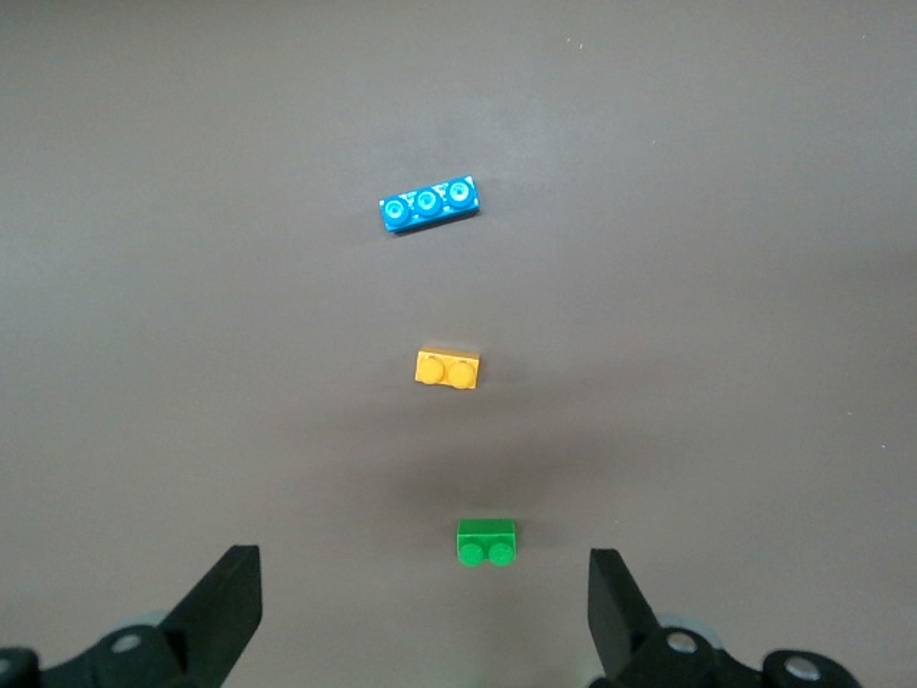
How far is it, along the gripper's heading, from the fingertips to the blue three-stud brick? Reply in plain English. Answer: 0.384 m or so.
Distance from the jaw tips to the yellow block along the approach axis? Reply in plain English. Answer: About 0.400 m.
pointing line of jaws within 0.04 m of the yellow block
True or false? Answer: True.
